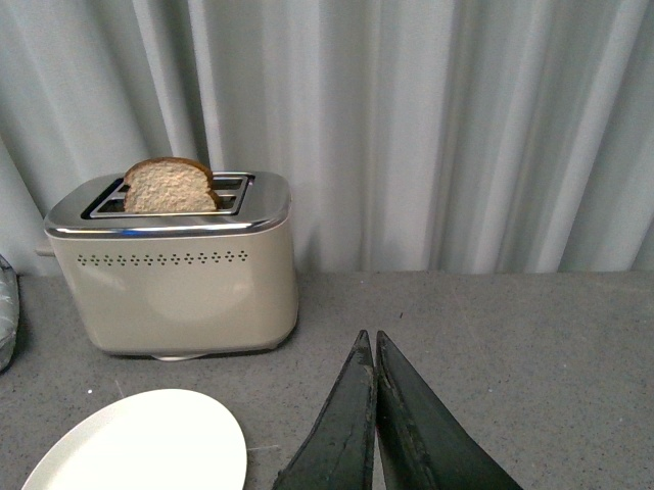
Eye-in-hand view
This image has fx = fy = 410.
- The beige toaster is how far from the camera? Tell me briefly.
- Approximately 42.0 centimeters.
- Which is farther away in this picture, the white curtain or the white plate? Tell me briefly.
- I'd go with the white curtain.
